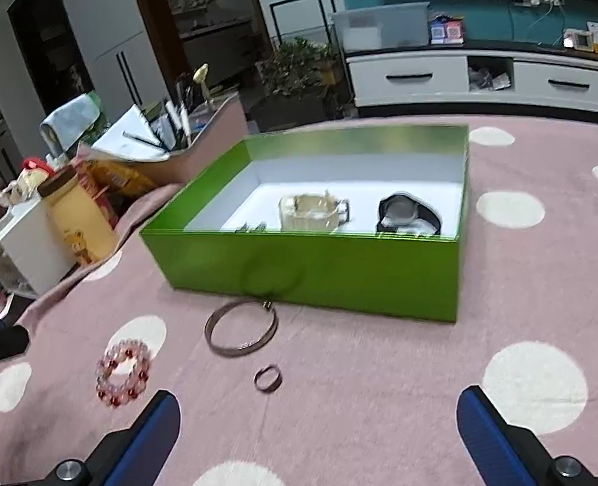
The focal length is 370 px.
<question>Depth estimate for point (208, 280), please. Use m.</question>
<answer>0.32 m.</answer>
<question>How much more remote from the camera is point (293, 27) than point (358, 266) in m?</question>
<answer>1.72 m.</answer>
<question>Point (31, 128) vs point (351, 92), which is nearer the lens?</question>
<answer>Point (351, 92).</answer>
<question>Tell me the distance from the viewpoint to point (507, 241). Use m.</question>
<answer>0.29 m.</answer>
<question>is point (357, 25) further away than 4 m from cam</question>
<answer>No.</answer>
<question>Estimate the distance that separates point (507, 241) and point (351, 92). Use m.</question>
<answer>1.83 m.</answer>
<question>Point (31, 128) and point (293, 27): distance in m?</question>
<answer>2.78 m.</answer>
